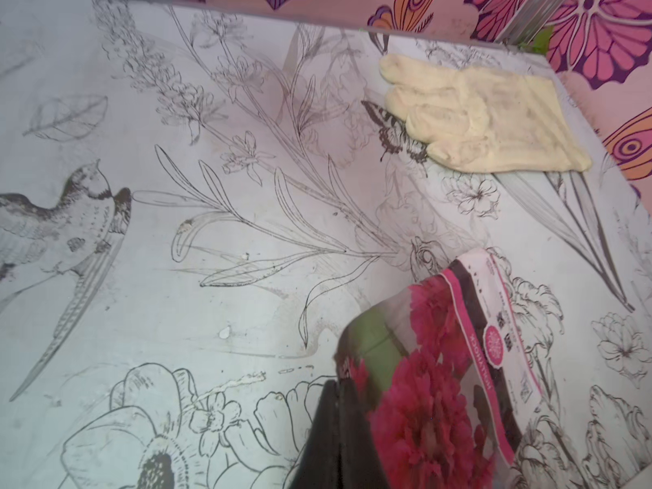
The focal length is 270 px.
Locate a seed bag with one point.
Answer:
(419,380)

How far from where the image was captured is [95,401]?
136 mm

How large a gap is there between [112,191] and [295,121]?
136mm

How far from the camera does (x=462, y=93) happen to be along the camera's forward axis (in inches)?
11.40

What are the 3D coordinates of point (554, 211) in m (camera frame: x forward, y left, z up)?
(0.270, -0.235, 0.031)

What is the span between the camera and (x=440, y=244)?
219 mm

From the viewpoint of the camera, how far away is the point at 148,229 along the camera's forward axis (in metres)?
0.170

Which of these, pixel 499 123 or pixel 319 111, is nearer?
pixel 319 111

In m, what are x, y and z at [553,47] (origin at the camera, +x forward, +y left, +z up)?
(0.406, -0.356, 0.285)

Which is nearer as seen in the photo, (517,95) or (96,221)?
(96,221)

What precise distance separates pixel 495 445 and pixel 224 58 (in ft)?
1.088

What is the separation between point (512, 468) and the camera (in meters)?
0.167

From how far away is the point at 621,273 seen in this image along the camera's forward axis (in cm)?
26.1

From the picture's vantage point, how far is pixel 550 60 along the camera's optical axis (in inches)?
16.27

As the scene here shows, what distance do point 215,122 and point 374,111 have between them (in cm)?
14.2

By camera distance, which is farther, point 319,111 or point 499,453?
point 319,111

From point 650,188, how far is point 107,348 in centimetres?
56.7

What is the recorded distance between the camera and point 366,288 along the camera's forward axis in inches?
7.46
